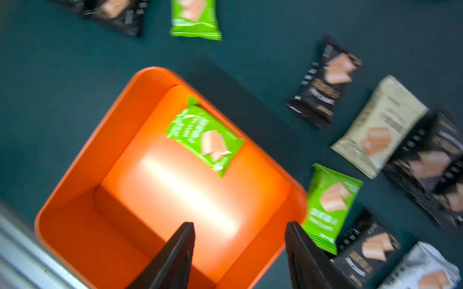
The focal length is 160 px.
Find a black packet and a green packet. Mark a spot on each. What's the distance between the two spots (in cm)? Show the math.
Black packet: at (327, 79), depth: about 18.2 cm
Green packet: at (201, 134), depth: about 17.8 cm
Gap in the image plane: about 15.1 cm
Depth gap = 18.2 - 17.8 = 0.4 cm
Total distance = sqrt(gap in the image plane^2 + depth gap^2) = sqrt(15.1^2 + 0.4^2) = 15.1 cm
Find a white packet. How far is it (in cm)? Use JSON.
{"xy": [393, 110], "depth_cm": 18.0}
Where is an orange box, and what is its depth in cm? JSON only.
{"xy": [135, 186], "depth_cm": 20.3}
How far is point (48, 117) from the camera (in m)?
0.207
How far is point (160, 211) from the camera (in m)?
0.203
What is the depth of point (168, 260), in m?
0.064
